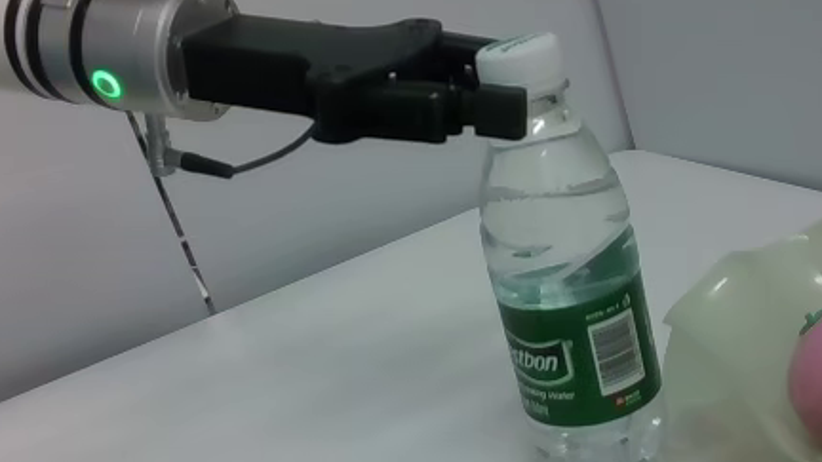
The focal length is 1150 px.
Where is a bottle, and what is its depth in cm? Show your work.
Position in the image: (560, 250)
Endpoints: (491, 275), (636, 244)
Size in pixels = √((636 - 491)² + (275 - 244)²) = 148 px
True size ≈ 5.9 cm
Depth = focal length · true size / size in pixels = 1150 · 5.9 / 148 = 45.8 cm
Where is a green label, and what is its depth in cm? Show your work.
Position in the image: (585, 364)
Endpoints: (517, 371), (653, 342)
Size in pixels = √((653 - 517)² + (371 - 342)²) = 139 px
True size ≈ 5.6 cm
Depth = focal length · true size / size in pixels = 1150 · 5.6 / 139 = 46.3 cm
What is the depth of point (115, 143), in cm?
78.6
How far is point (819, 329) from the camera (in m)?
0.445
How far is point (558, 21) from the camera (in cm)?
87.5
